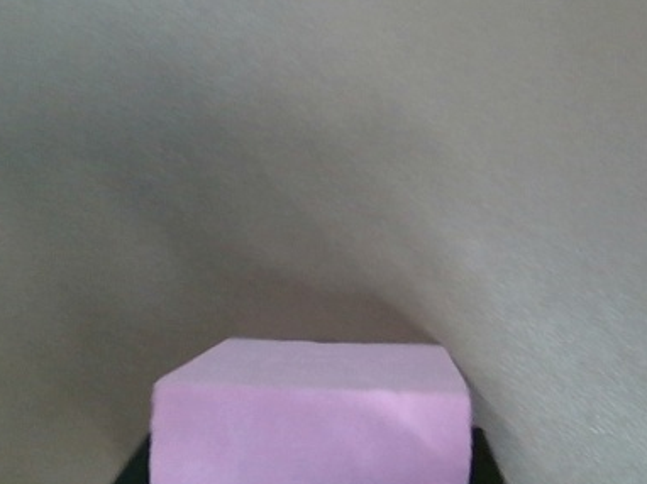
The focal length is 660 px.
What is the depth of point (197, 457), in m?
0.123
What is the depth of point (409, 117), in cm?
18.4
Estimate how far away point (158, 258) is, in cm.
18.5
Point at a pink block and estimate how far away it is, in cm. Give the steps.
Pixel: (312, 461)
Edges: (151, 478), (466, 481)
Span in pixels = √((466 - 151)² + (481 - 478)²) = 315 px
Actual span ≈ 5.9 cm
Distance from the camera = focal length × actual span / span in pixels = 660 × 5.9 / 315 = 12.4 cm
